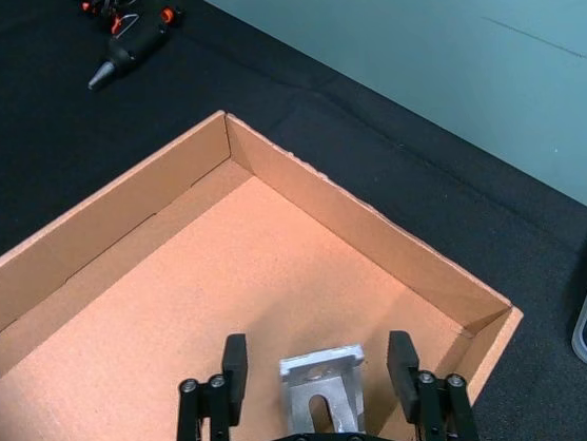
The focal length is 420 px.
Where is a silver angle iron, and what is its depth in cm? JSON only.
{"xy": [319, 398], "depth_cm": 19.7}
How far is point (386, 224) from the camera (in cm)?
21.8
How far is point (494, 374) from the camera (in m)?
0.212
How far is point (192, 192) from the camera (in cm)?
27.2
